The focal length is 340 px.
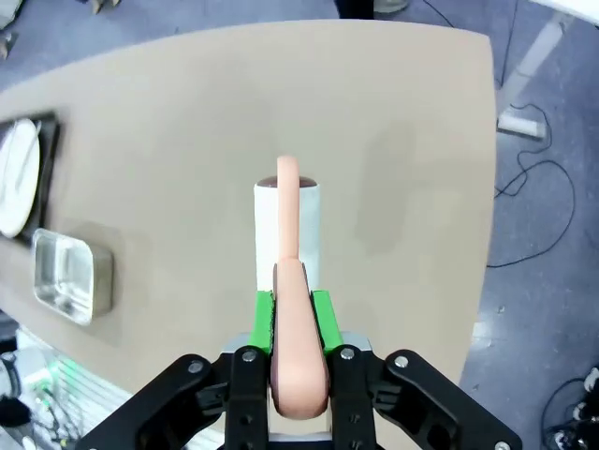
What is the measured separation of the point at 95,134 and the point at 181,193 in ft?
0.754

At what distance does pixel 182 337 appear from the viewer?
44.5 centimetres

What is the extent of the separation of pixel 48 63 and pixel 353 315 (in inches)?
108.24

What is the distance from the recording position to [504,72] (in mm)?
1069

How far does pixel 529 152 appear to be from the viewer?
1047 millimetres

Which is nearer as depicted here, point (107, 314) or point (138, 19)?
point (107, 314)

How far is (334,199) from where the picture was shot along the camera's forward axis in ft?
1.289

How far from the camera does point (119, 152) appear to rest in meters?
0.482

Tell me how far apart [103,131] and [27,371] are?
2.337 ft

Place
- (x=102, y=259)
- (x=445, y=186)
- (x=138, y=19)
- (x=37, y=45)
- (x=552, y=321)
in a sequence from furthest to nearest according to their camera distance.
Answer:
(x=37, y=45), (x=138, y=19), (x=552, y=321), (x=102, y=259), (x=445, y=186)

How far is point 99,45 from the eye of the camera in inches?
64.11

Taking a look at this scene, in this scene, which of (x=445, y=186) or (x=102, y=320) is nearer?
(x=445, y=186)

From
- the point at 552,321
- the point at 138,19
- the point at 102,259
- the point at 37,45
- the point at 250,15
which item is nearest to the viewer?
the point at 102,259

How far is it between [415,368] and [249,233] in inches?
13.35

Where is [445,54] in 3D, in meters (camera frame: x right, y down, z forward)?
(0.180, -0.219, 0.357)

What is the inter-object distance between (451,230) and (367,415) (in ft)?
1.050

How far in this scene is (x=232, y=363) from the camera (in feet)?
0.341

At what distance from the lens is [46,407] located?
660mm

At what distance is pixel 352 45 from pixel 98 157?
0.437 metres

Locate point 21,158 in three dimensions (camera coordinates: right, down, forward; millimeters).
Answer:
(-621, -160, 556)

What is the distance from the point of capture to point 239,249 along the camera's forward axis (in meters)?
0.423

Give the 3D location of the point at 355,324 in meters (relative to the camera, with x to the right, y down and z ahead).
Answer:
(0.064, 0.110, 0.385)
